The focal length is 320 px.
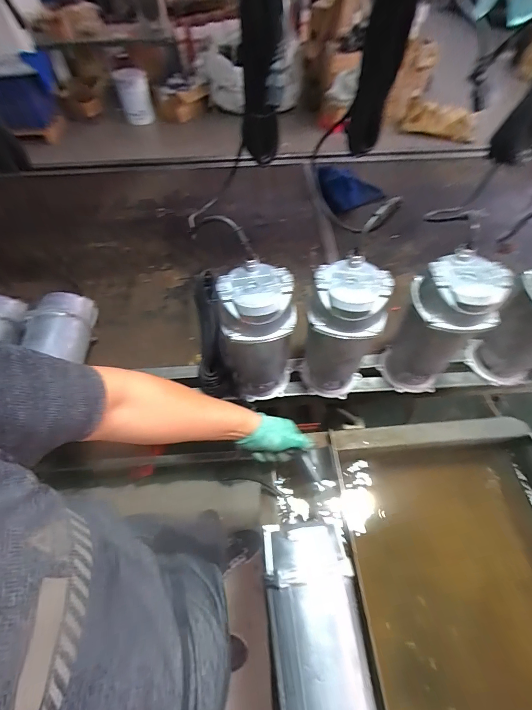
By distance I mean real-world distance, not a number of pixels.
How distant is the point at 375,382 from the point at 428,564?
1.336 feet

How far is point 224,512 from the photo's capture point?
1.390 metres

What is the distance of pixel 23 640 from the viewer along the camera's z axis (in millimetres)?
172

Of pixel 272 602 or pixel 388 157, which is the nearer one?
pixel 272 602

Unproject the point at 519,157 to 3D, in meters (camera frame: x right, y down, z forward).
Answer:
(0.530, -0.412, 0.675)

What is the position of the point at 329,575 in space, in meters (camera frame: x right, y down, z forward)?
(0.089, 0.307, 0.450)

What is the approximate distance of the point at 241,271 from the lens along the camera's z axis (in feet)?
1.752

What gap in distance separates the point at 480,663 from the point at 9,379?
91.1 centimetres

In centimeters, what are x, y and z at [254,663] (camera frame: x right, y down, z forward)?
(-3.9, 103.5, 108.1)

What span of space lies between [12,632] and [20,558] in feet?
0.116

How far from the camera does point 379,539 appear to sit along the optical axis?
2.470ft

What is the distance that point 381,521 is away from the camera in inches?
30.15

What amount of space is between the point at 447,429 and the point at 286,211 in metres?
0.851

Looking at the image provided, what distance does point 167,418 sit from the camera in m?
0.468

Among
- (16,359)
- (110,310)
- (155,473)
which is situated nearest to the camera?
(16,359)

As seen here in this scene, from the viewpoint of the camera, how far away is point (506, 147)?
2.177ft

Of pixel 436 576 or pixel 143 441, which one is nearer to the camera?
pixel 143 441

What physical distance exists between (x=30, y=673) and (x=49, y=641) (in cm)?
1.5

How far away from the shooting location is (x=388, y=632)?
664mm

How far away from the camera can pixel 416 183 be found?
4.316 ft

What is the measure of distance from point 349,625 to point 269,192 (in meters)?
1.243

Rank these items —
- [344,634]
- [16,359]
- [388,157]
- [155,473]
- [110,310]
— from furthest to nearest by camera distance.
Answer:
[155,473] > [388,157] > [110,310] > [344,634] > [16,359]

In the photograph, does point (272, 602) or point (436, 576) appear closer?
point (272, 602)
